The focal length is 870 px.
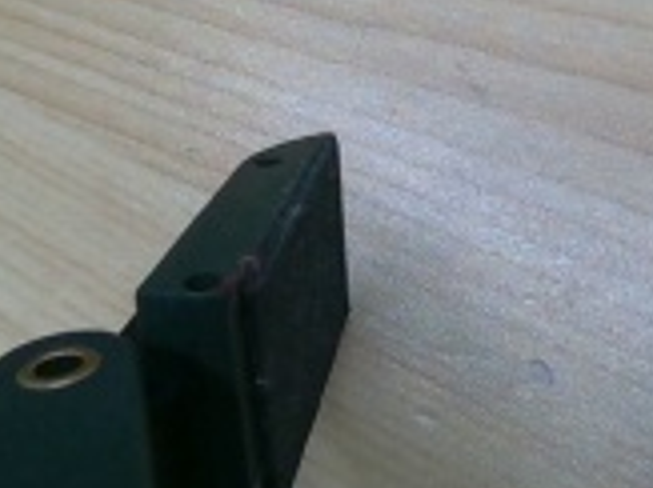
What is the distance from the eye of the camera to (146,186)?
0.130m

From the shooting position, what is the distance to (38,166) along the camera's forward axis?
0.134 meters

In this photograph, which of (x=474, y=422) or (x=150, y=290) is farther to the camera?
(x=474, y=422)

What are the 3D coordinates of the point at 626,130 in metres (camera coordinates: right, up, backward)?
(0.043, 0.016, -0.118)

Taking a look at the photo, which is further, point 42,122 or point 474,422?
point 42,122

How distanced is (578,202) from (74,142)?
0.073 meters

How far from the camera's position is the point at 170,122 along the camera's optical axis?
133 millimetres

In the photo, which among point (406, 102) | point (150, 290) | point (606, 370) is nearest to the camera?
point (150, 290)

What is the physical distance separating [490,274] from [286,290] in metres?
0.044

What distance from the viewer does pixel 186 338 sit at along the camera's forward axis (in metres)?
0.069

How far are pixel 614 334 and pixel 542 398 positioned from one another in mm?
12

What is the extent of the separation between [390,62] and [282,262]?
6.2cm

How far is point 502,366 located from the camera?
0.357ft

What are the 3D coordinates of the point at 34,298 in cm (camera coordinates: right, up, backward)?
(-3.7, -0.7, -12.6)

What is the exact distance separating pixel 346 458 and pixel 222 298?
4.8 centimetres

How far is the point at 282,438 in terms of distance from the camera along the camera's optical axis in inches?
3.03

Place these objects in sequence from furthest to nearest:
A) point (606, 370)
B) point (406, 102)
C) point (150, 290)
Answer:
point (406, 102), point (606, 370), point (150, 290)

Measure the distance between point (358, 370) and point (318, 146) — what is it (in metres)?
0.033

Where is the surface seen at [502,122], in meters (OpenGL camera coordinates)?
(0.025, 0.018, -0.123)

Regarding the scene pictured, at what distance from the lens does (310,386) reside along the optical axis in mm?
86

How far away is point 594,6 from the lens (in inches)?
5.03

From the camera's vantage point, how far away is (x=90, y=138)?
0.134m
